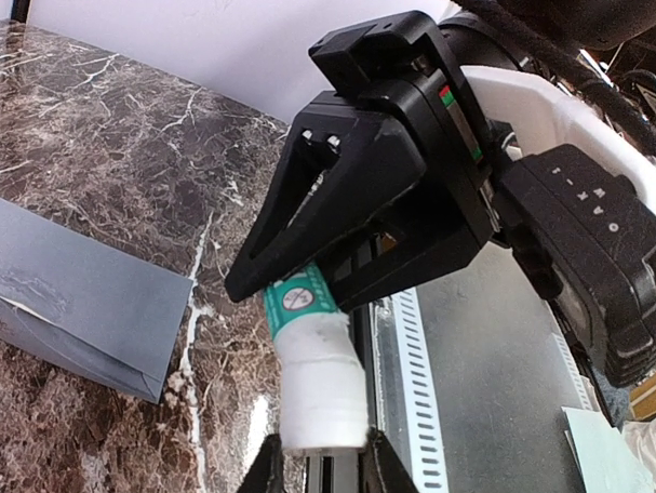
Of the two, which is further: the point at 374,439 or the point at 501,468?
the point at 501,468

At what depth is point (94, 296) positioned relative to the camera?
221mm

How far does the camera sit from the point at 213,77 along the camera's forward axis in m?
0.626

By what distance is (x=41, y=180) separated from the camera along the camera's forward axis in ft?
0.859

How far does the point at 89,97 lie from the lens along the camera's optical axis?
1.260 feet

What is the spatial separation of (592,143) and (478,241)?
6.4 centimetres

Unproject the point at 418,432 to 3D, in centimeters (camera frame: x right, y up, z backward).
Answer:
(7.7, -15.5, -27.8)

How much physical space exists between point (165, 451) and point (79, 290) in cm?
12.4

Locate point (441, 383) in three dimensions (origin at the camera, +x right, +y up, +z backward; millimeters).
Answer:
(112, -133, -336)

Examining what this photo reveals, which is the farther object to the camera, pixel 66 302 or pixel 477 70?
pixel 66 302

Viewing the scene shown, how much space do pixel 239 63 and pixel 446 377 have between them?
1.991ft

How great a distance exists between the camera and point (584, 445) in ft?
1.143

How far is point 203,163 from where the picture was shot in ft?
1.331

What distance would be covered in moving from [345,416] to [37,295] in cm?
22.6

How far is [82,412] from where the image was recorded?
16.7 cm

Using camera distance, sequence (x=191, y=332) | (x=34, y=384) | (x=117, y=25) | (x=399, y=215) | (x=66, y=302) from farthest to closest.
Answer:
1. (x=117, y=25)
2. (x=191, y=332)
3. (x=66, y=302)
4. (x=34, y=384)
5. (x=399, y=215)

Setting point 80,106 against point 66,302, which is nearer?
point 66,302

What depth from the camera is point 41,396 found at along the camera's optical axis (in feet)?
0.518

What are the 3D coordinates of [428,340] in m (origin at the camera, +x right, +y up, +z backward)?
(0.106, -0.098, -0.374)

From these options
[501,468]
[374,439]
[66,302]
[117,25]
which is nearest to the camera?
[374,439]

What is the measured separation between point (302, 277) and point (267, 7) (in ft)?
2.016

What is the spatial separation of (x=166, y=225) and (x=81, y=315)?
124mm

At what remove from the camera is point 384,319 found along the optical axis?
1.193 ft
